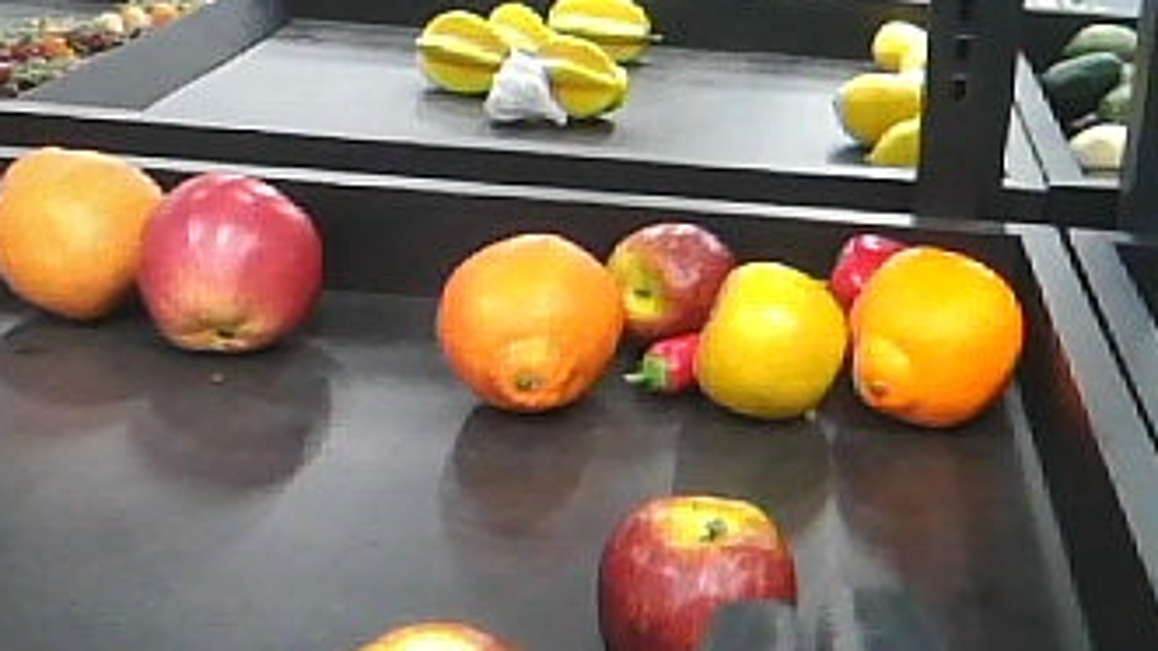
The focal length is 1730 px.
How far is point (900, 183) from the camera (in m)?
1.144
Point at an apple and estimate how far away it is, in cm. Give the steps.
Location: (229, 250)
Edge pixels: (229, 173), (229, 351)
Size in pixels = 351 − 173 = 178 px
True size ≈ 9.7 cm
Distance = focal length × true size ÷ size in pixels = 1730 × 9.7 ÷ 178 = 94.3 cm
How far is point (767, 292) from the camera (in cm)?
89.0
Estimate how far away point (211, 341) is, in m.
0.935
